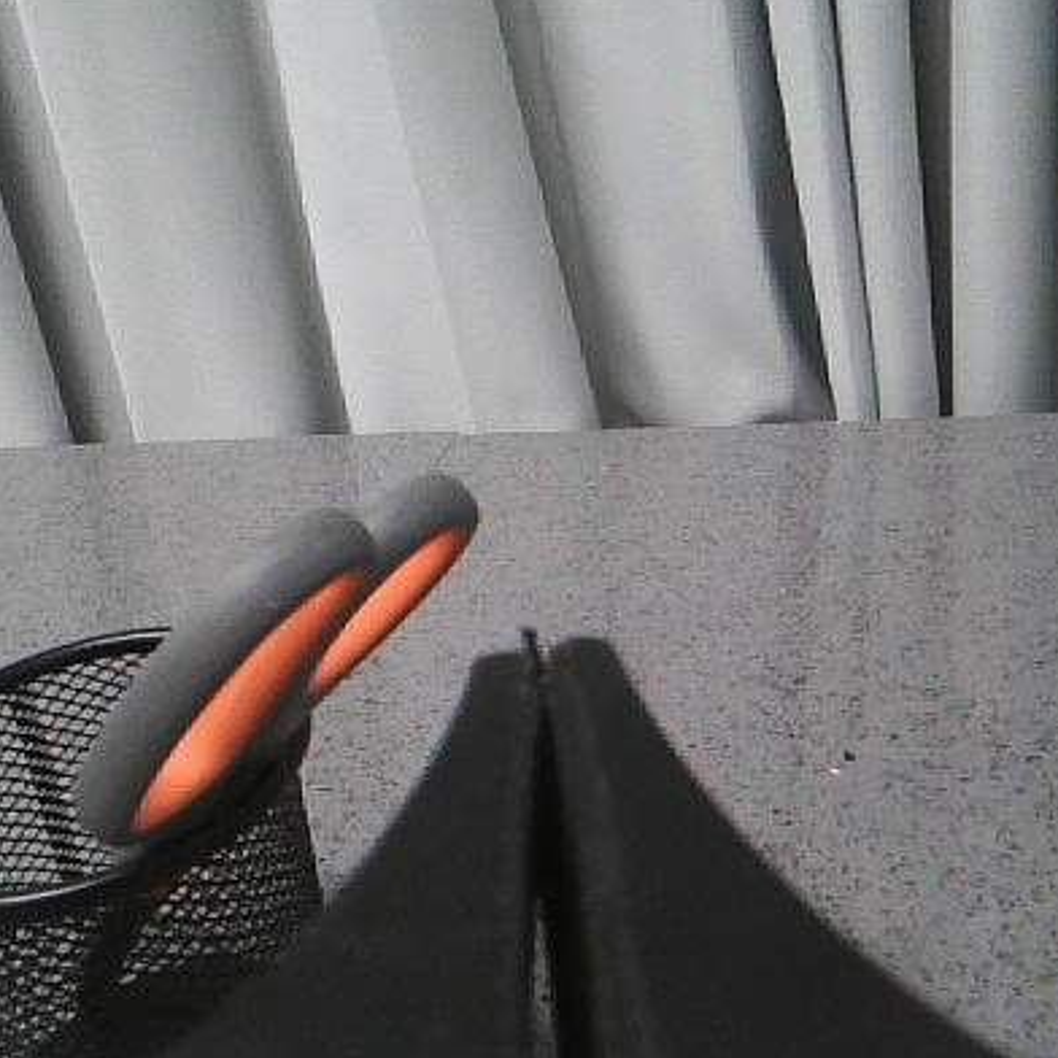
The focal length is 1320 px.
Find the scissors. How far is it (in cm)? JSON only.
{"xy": [246, 665], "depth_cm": 18.6}
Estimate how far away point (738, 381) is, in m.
0.677
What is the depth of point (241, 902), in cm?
25.0
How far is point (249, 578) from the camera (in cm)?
18.0
